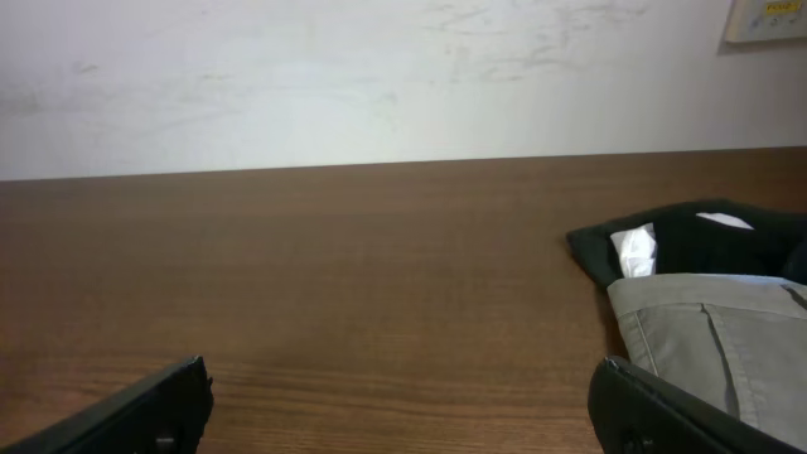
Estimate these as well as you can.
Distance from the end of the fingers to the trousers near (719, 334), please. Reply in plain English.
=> 26.6 cm.
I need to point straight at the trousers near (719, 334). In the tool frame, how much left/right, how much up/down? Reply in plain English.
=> It's 20.4 cm right and 10.0 cm down in the gripper's frame.
